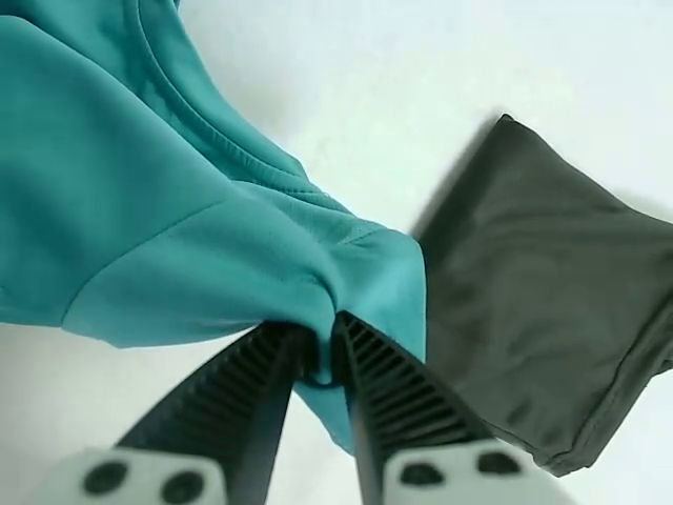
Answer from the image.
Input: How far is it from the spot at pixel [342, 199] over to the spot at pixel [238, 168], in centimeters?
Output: 6.9 cm
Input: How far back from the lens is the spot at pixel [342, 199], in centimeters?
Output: 26.1 cm
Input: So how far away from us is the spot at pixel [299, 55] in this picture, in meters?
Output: 0.248 m
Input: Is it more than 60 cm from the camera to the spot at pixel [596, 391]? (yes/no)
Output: No
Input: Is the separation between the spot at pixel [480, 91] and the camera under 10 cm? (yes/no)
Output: No
